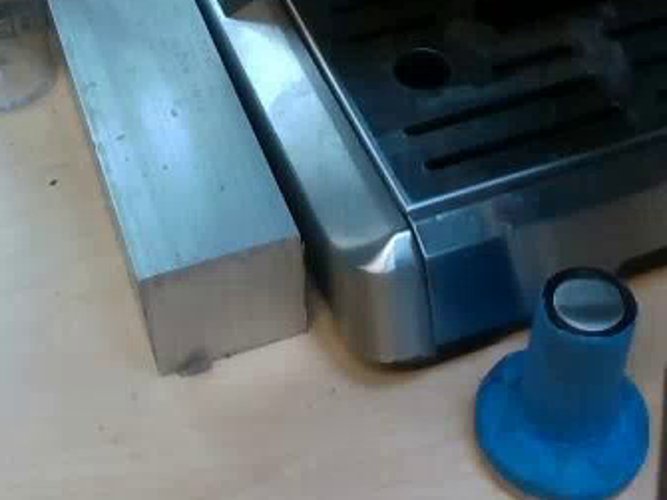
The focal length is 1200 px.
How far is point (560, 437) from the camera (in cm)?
34.2
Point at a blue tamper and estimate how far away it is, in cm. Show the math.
Position in the image: (560, 415)
Endpoints: (478, 388), (636, 388)
Size in pixels = 636 - 478 = 158 px
Actual size ≈ 4.6 cm
Depth = focal length * actual size / size in pixels = 1200 * 4.6 / 158 = 34.9 cm
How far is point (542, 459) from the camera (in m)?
0.345
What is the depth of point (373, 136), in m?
0.377
